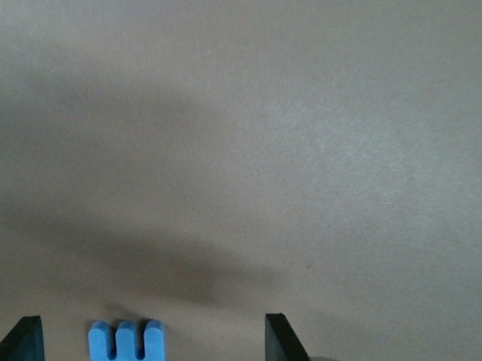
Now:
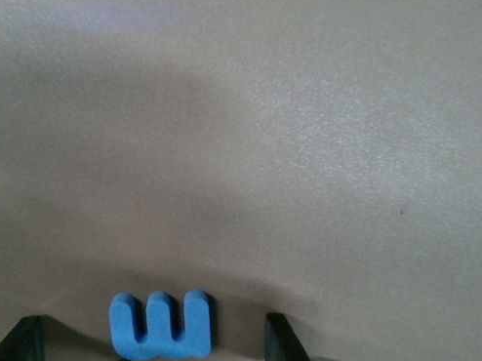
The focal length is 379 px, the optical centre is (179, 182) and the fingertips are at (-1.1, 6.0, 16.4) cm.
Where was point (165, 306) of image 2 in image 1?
[130, 333]
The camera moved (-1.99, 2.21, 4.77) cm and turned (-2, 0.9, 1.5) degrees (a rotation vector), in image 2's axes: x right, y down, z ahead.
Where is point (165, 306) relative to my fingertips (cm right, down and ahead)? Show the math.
Match in image 1: (130, 333)
Lens distortion: small
With the camera's turn undone = (130, 333) rotated by (2, -0.9, -1.5) degrees = (128, 319)
Shift in x = 128 - 165 = -37 px
Pixels from centre = 128 - 179 = -51 px
Depth = (focal length × move right - pixels from centre × move ahead) / shift = (379 × (-1.99) - (-51) × 4.77) / (-37) = (-754.21 - (-243.27)) / (-37) = -510.94 / (-37) = 13.8 cm
Right of the camera = (x - centre x) × depth / focal length = (165 - 179) × 13.8 / 379 = -0.5 cm
Down from the camera = (y - centre y) × depth / focal length = (306 - 182) × 13.8 / 379 = 4.5 cm
From the fingertips = (right, down, depth) - fingertips = (-0.5, 4.5, 13.8) - (-1.1, 6.0, 16.4) = (0.6, -1.5, -2.6) cm
Would the fingertips close on that exact spot? maybe
